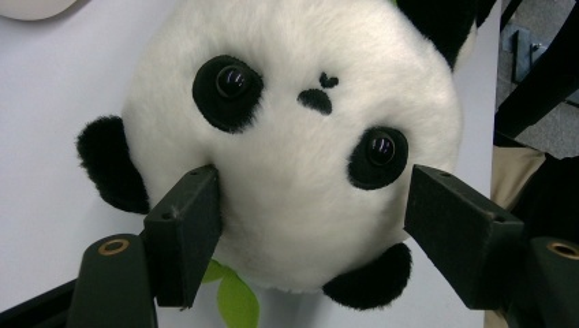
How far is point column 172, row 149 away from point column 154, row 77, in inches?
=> 1.0
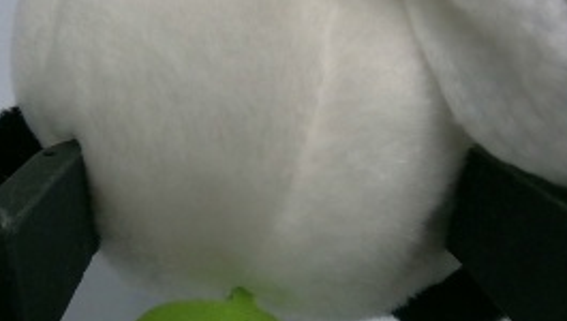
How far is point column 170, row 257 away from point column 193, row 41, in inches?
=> 1.7
